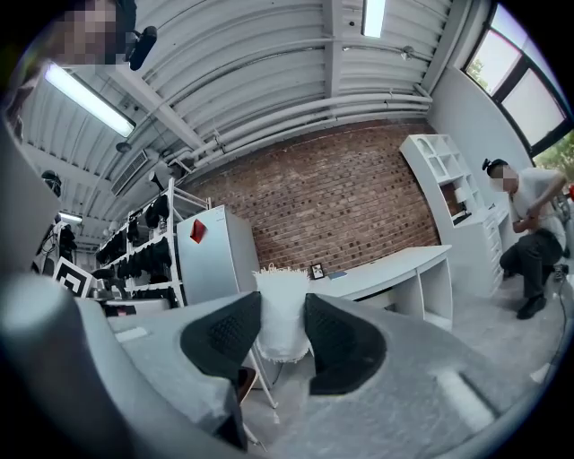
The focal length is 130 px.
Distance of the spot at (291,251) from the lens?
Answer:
Around 1404 millimetres
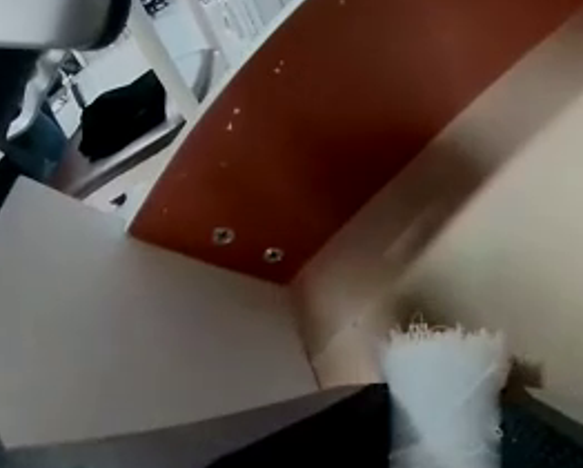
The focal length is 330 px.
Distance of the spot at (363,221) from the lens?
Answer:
Around 175 millimetres
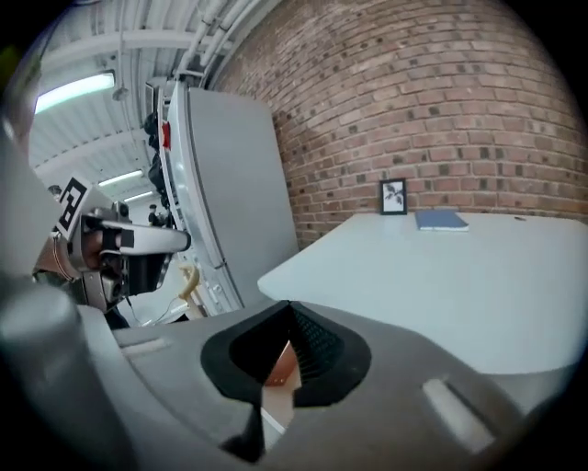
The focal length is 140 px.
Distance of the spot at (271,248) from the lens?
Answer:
Around 763 millimetres
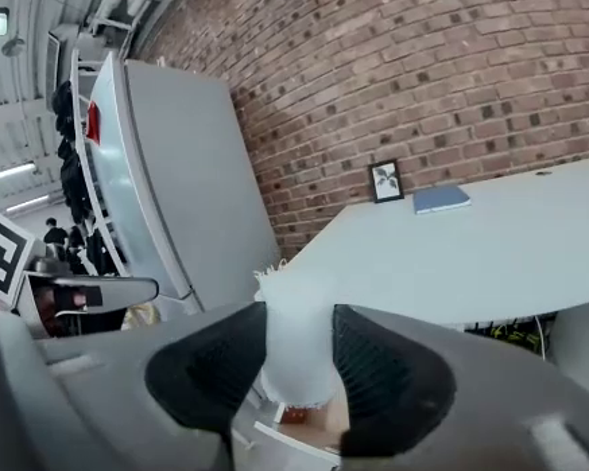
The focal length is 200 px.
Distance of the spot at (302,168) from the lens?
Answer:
Around 866 millimetres
